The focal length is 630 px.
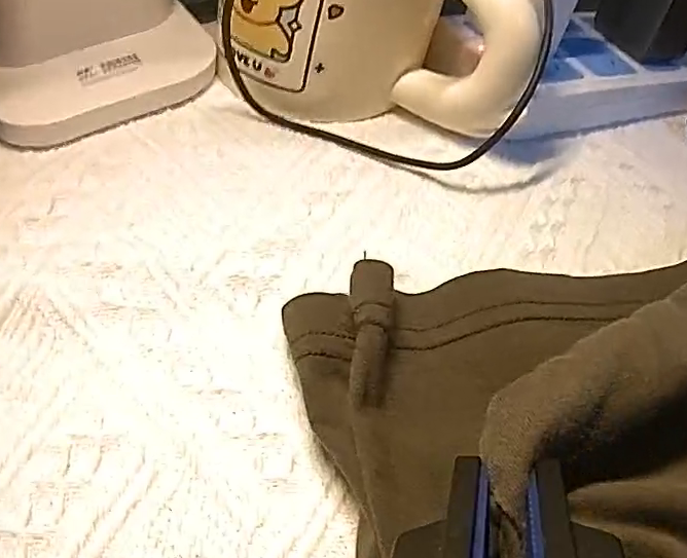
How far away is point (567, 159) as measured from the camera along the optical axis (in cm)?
25.8

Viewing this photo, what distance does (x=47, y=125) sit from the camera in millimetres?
215

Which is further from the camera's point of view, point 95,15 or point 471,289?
point 95,15

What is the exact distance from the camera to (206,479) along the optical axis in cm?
15.0

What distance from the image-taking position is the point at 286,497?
149 mm

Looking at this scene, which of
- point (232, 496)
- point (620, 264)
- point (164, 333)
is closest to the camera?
point (232, 496)

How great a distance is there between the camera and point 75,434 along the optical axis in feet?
0.50

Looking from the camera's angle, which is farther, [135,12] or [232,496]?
[135,12]

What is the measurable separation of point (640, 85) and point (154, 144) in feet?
0.73

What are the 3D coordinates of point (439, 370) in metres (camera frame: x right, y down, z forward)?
(0.026, 0.025, 0.166)

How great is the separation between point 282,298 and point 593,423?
0.10m

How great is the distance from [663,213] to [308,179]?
15.2cm

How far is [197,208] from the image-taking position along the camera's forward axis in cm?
20.9

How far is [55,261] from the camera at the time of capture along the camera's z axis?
18.5 cm

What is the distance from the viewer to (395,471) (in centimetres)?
14.3

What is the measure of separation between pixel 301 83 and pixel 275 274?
0.280ft

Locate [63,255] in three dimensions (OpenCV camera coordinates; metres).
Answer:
(-0.091, -0.008, 0.187)

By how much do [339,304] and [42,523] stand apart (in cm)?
10.1

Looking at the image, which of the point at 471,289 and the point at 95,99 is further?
the point at 95,99

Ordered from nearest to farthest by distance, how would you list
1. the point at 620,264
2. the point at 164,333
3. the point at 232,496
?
the point at 232,496, the point at 164,333, the point at 620,264

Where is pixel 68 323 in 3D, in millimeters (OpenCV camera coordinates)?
(-82, 11, 172)

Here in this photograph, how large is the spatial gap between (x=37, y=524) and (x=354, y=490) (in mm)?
81

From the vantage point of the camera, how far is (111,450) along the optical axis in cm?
15.1
